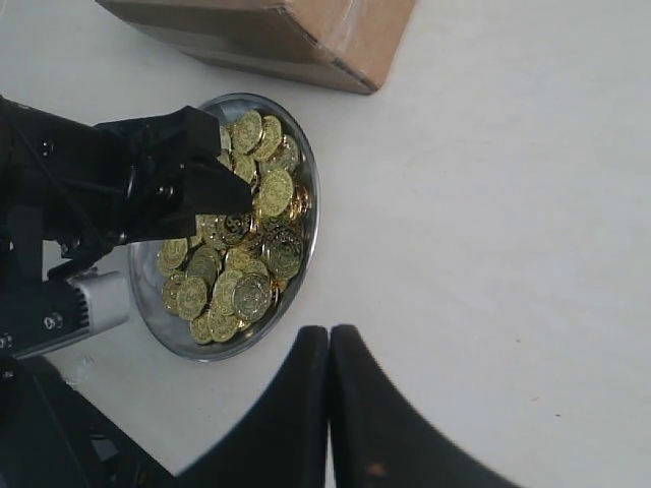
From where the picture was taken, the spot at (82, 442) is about 453 millimetres away.
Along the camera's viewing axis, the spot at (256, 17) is 261 millimetres out.
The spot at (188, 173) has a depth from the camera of 254 millimetres.
